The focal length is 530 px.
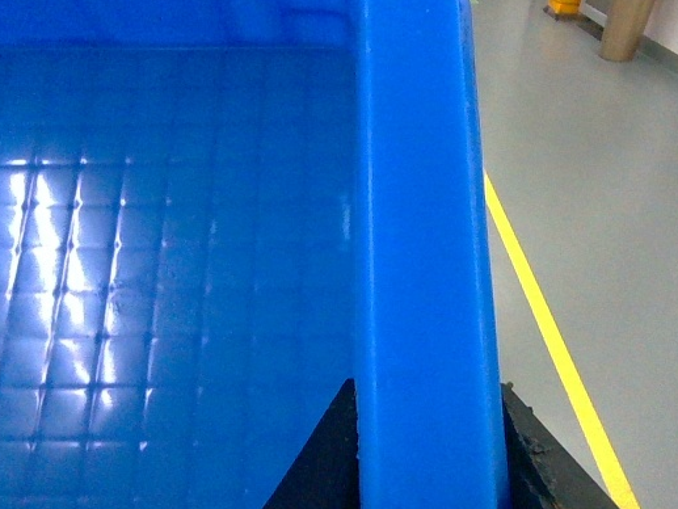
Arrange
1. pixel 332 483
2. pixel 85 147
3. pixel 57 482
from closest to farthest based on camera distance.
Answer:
1. pixel 332 483
2. pixel 57 482
3. pixel 85 147

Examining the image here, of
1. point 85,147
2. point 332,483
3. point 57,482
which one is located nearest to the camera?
point 332,483

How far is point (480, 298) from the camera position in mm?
70

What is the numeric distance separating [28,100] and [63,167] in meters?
0.043

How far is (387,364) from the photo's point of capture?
2.75 inches

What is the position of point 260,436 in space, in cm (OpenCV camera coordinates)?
(-3.2, 7.4, 21.5)

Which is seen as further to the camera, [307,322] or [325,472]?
[307,322]

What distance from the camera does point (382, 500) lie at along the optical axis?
0.064m

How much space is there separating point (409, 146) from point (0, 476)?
0.228m

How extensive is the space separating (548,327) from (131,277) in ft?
5.049

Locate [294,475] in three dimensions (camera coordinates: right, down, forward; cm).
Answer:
(-0.6, 2.9, 6.8)

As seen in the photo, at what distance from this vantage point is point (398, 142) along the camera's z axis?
0.259 feet

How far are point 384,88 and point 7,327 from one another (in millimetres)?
228

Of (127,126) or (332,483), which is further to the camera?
(127,126)

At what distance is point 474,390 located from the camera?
2.67 inches

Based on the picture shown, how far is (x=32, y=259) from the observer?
0.826 feet

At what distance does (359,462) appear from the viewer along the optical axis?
7.0 centimetres

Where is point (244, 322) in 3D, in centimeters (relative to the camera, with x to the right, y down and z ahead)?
(-4.1, 3.0, 23.2)

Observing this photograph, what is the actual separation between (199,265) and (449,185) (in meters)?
0.185

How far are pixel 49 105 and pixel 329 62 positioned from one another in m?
0.142

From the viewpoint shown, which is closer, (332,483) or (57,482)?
(332,483)

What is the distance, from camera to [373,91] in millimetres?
82

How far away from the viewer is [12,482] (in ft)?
0.712
